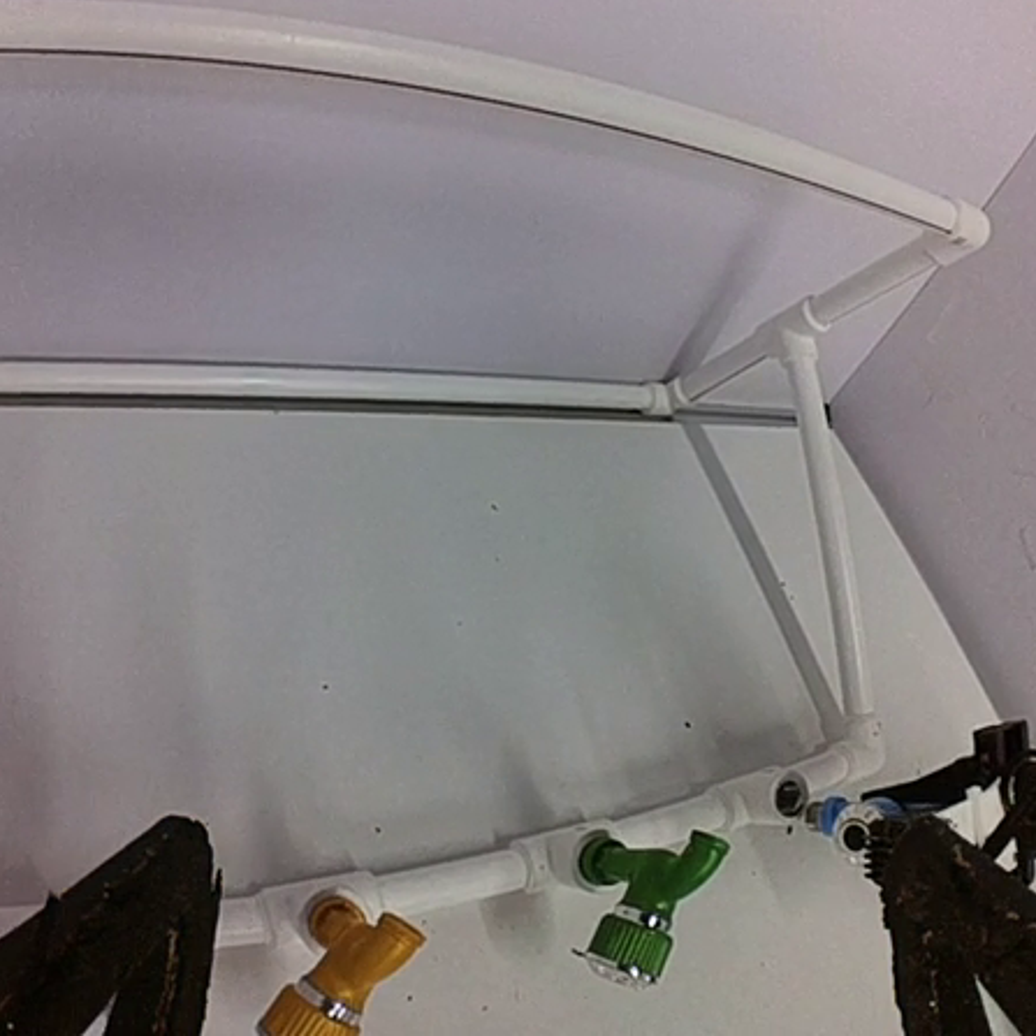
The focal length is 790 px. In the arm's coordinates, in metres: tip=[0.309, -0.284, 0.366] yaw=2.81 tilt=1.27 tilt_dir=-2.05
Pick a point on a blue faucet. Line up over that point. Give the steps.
Blue faucet: pixel (851, 816)
Where the gripper would land: (296, 998)
Offset right in the picture ~ 0.268 m
Offset up in the picture ~ 0.104 m
Picture right, in the arm's axes = (cos(yaw), sin(yaw)) = (cos(2.81), sin(2.81)) = (-0.946, 0.326)
Picture up, in the arm's axes = (-sin(yaw), cos(yaw)) = (-0.326, -0.946)
Move = offset right * picture right + offset up * picture up = 0.268 * (-0.946, 0.326) + 0.104 * (-0.326, -0.946) = (-0.287, -0.011) m
New position = tip + move = (0.309, -0.284) + (-0.287, -0.011) = (0.022, -0.295) m
Length of the move = sqrt((-0.287)**2 + (-0.011)**2) = 0.287 m
Lined up before the move (within 0.02 m)? 0.287 >= 0.02, so no
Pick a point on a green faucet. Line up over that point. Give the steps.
Green faucet: pixel (647, 909)
Where the gripper would land: (296, 998)
Offset right in the picture ~ 0.157 m
Offset up in the picture ~ 0.058 m
Picture right, in the arm's axes = (cos(yaw), sin(yaw)) = (cos(2.81), sin(2.81)) = (-0.946, 0.326)
Picture up, in the arm's axes = (-sin(yaw), cos(yaw)) = (-0.326, -0.946)
Move = offset right * picture right + offset up * picture up = 0.157 * (-0.946, 0.326) + 0.058 * (-0.326, -0.946) = (-0.167, -0.004) m
New position = tip + move = (0.309, -0.284) + (-0.167, -0.004) = (0.142, -0.288) m
Length of the move = sqrt((-0.167)**2 + (-0.004)**2) = 0.167 m
Lined up before the move (within 0.02 m)? 0.167 >= 0.02, so no
